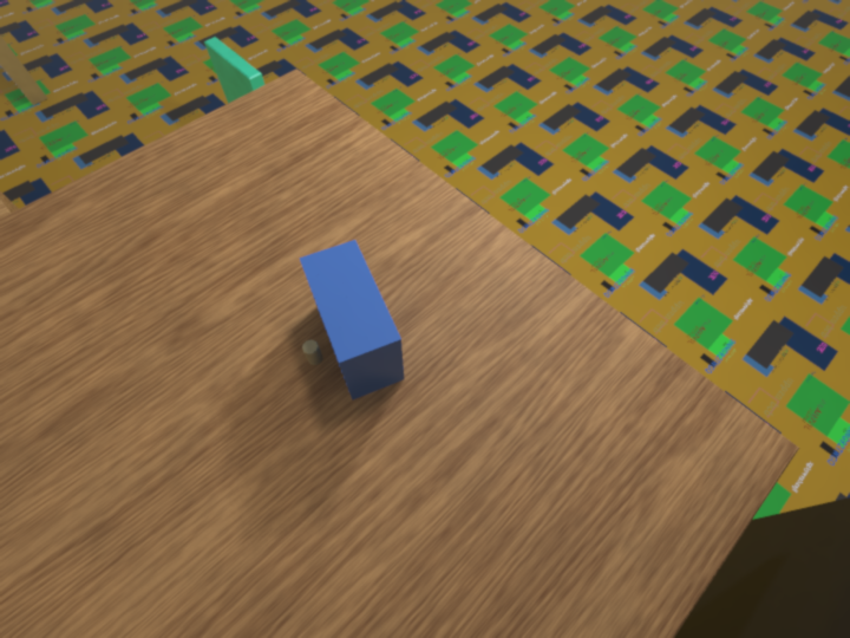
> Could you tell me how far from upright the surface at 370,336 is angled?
90 deg
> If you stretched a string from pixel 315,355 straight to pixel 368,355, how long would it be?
4.2 inches
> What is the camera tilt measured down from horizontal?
60 deg
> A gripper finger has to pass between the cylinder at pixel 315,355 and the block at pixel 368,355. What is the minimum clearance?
0.6 inches
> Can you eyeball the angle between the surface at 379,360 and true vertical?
0 deg
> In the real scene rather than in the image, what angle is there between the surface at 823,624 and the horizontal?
90 deg
